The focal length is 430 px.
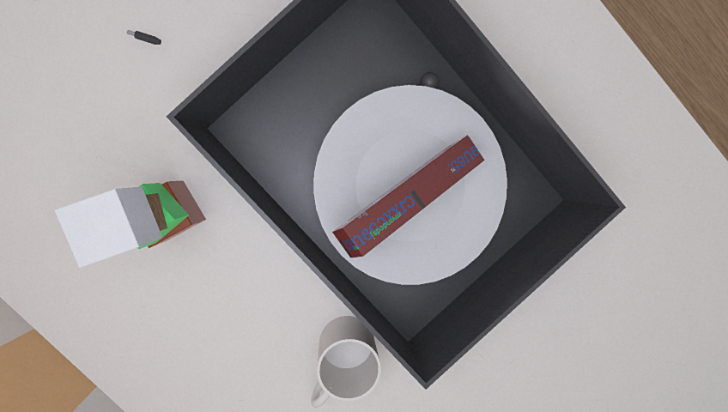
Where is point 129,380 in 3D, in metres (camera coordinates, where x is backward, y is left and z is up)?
(-0.573, 0.312, -0.232)

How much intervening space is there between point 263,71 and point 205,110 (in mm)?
92

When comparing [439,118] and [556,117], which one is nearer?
[439,118]

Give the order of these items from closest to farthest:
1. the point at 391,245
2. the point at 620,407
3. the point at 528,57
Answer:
the point at 391,245, the point at 528,57, the point at 620,407

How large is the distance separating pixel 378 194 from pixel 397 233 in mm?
55

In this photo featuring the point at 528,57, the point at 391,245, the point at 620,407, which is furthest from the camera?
the point at 620,407

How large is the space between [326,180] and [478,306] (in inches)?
9.47

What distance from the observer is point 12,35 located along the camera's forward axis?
529mm

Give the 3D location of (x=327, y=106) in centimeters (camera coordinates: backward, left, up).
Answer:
(-56.0, 4.7, 12.9)

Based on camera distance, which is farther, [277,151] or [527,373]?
[527,373]

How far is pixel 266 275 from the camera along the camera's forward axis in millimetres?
575

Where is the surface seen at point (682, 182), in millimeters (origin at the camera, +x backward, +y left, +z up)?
(-606, -447, 33)

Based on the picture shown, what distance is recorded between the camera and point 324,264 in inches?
19.97

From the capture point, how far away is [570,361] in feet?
2.019

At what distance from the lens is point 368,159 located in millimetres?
526

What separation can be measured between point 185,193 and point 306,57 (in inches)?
9.08

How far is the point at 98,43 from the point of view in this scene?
53.6 centimetres

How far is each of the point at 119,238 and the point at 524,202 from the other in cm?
48.3

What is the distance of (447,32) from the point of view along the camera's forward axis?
50.1 centimetres

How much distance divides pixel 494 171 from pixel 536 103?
10.8cm

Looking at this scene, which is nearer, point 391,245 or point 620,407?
point 391,245

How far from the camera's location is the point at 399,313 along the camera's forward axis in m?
0.589

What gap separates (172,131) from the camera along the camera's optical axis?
55.1 centimetres
